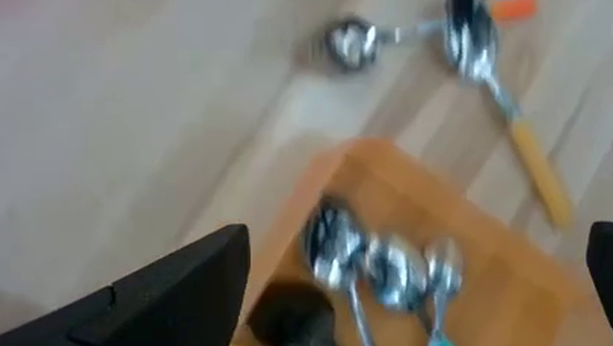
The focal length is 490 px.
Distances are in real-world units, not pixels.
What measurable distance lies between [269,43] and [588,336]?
329 mm

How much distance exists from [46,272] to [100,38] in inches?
4.88

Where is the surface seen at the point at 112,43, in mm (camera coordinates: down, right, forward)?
(-67, -99, 266)

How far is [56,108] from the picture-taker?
0.265 metres

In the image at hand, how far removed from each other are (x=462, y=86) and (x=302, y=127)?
112 mm

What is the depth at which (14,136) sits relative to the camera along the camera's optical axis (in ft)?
0.862

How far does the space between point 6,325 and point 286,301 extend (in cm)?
14.0

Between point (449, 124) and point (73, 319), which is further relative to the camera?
point (449, 124)

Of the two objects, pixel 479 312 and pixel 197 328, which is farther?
pixel 479 312

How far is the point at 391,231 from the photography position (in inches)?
12.37

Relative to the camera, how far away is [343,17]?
0.291 m

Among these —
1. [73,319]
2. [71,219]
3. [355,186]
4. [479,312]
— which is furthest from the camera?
[479,312]

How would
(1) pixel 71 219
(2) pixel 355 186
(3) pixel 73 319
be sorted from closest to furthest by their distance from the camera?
(3) pixel 73 319
(1) pixel 71 219
(2) pixel 355 186

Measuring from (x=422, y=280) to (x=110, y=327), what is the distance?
265mm

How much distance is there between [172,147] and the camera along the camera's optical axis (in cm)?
28.0

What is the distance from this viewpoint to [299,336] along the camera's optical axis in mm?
292

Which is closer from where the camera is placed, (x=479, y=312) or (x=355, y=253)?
(x=355, y=253)

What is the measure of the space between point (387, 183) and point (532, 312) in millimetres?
157

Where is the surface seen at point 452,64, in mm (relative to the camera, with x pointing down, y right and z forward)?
(-71, 95, 308)

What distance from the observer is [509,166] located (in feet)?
1.082

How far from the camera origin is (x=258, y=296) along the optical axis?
11.25 inches

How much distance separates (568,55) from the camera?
0.331 metres

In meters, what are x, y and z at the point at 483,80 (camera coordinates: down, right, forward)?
(-0.062, 0.120, 0.316)
